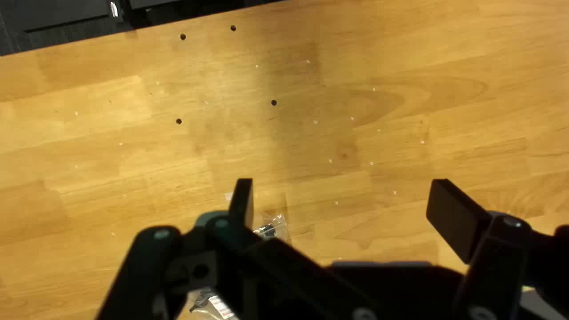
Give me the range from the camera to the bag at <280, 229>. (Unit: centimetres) approximately 58.2 centimetres
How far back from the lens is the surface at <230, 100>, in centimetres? approximately 54.0 centimetres
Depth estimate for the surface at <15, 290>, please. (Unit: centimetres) approximately 57.8 centimetres
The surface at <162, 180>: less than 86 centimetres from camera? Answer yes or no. yes
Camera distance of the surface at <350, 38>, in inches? approximately 20.9 inches
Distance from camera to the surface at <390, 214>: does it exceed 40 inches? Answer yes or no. no
